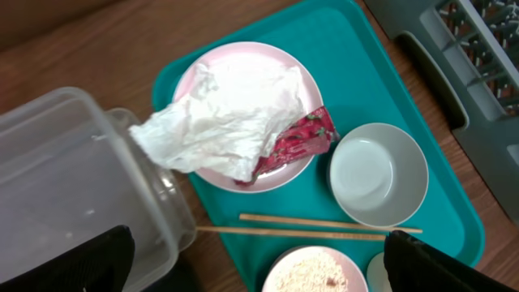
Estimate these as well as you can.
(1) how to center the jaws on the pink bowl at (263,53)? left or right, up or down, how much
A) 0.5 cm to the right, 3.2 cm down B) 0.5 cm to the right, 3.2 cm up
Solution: B)
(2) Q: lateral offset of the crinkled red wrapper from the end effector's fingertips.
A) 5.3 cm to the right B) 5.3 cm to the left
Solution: A)
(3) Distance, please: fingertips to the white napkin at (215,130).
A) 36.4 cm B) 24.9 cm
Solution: B)
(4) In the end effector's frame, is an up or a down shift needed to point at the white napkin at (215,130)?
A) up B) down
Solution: B)
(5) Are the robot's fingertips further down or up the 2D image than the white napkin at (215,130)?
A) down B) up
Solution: A)
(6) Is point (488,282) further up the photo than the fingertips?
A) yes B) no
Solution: B)
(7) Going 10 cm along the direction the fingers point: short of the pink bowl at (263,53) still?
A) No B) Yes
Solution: B)
